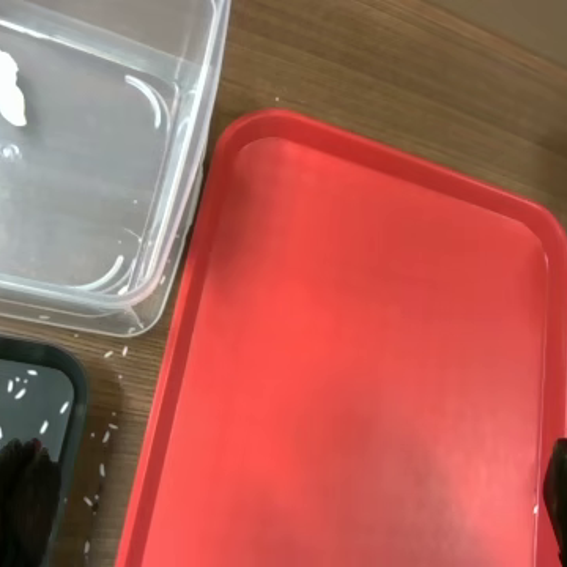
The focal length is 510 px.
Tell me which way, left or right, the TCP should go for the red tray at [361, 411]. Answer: Right.
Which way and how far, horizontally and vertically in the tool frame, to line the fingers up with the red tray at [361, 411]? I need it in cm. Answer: 4.0 cm to the right, then 15.3 cm down.
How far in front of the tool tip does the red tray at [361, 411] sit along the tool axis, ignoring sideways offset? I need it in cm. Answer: 19.9 cm.
